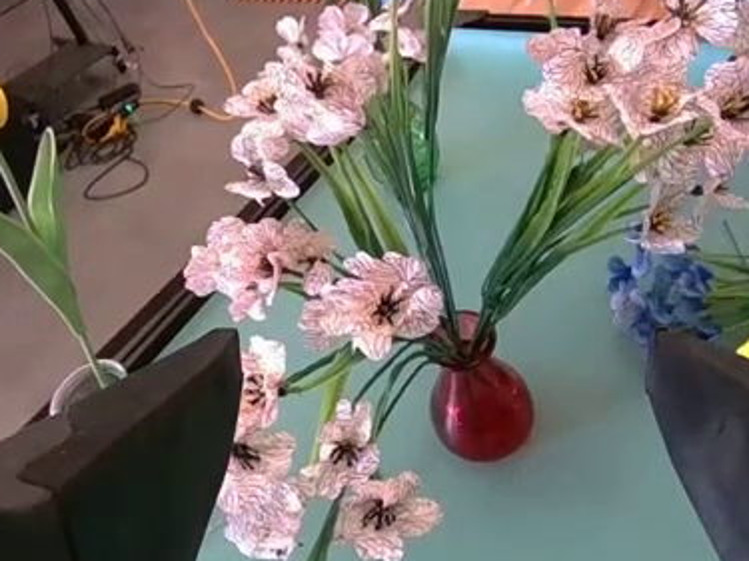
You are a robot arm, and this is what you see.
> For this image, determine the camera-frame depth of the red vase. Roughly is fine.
about 404 mm
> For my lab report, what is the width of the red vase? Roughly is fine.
about 67 mm
